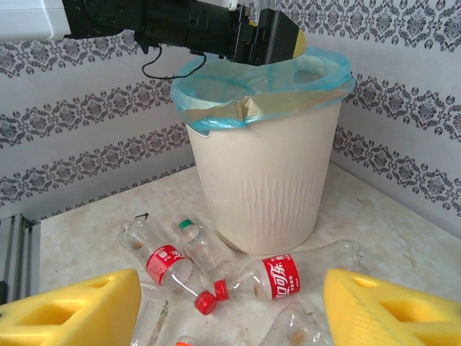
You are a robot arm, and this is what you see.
With respect to the green-capped bottle located at (198, 242), the red-label bottle located at (269, 276) is positioned to the right in the frame.
Relative to the bin located at (267, 179), the gripper is on the left.
